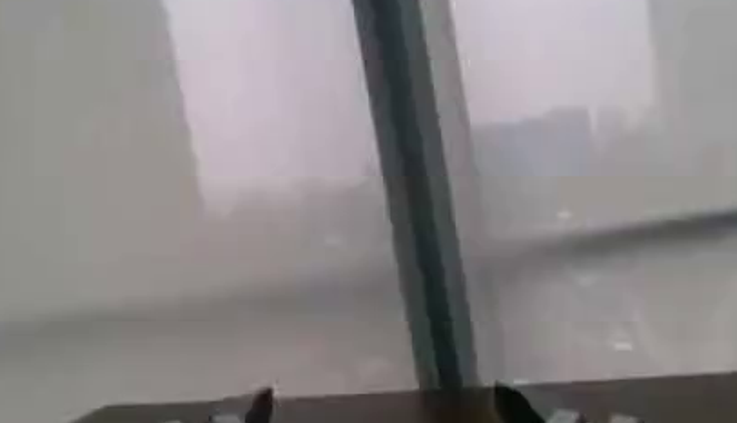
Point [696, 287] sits 0.833 metres from the camera.
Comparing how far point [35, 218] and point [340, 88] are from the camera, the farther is point [35, 218].
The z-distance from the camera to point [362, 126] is 0.939 metres.
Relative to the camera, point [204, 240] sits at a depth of 1.027 metres.
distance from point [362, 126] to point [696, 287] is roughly 0.540 metres
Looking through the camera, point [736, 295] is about 0.818 metres away.
